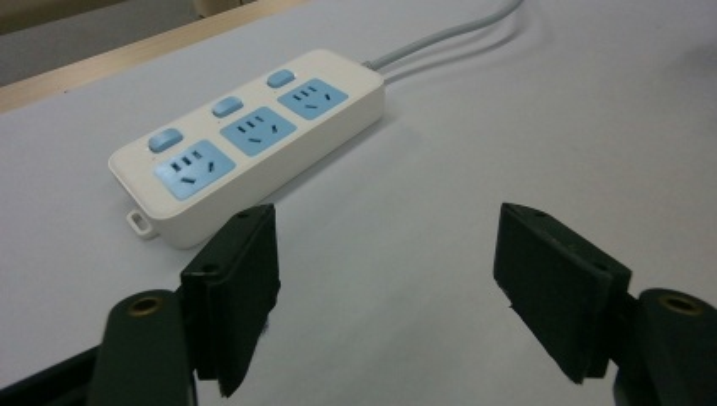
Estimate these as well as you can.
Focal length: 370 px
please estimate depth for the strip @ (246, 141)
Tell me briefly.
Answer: The depth at the strip @ (246, 141) is 0.208 meters.
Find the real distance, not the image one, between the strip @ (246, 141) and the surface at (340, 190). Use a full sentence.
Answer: The direct distance between the strip @ (246, 141) and the surface at (340, 190) works out to 0.062 meters.
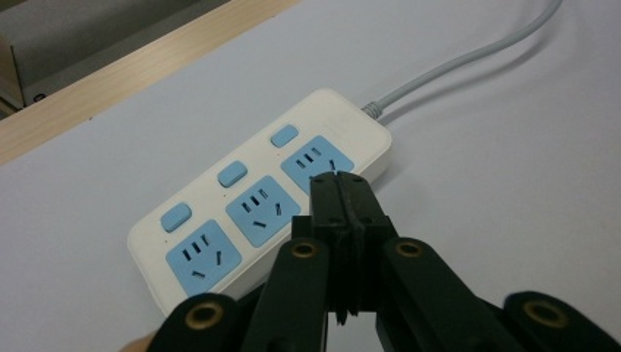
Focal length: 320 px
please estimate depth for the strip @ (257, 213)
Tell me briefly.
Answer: The depth at the strip @ (257, 213) is 0.186 meters.
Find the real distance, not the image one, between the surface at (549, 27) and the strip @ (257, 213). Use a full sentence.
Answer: The direct distance between the surface at (549, 27) and the strip @ (257, 213) works out to 0.300 meters.
